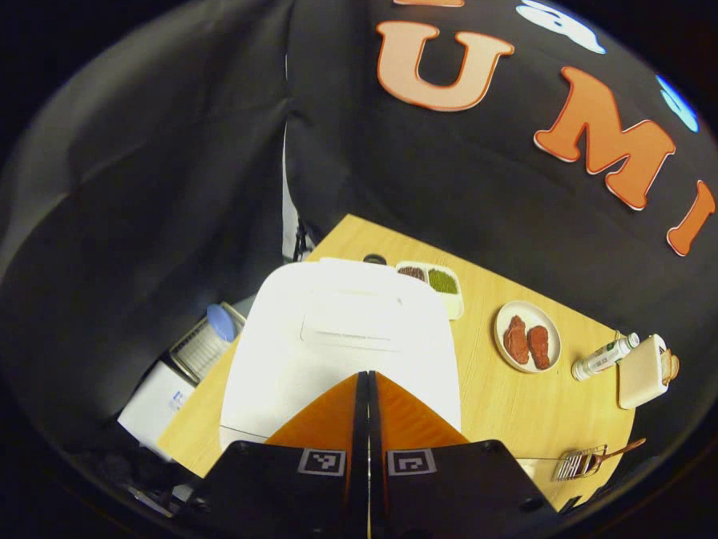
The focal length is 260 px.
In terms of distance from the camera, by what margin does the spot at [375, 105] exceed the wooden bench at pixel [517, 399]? 209 mm
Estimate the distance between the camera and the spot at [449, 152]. 557 mm
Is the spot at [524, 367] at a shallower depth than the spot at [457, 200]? yes
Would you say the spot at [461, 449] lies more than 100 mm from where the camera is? no
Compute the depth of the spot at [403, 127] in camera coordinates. 576 mm
